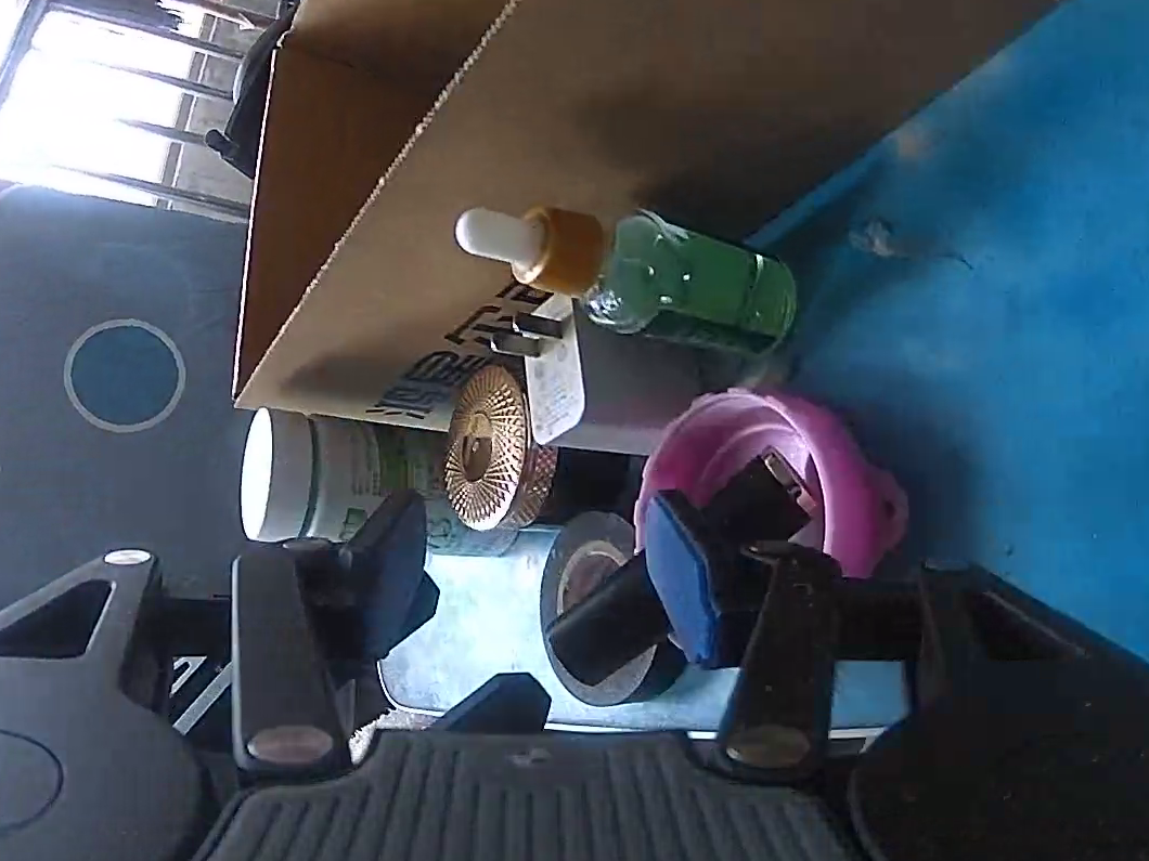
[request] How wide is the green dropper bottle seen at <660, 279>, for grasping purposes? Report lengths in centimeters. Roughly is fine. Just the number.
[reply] 3
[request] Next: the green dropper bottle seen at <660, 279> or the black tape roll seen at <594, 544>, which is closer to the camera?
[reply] green dropper bottle
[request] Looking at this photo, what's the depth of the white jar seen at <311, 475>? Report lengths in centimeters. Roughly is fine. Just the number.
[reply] 29
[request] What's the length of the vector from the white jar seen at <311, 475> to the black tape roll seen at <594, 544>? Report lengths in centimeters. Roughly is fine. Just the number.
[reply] 11
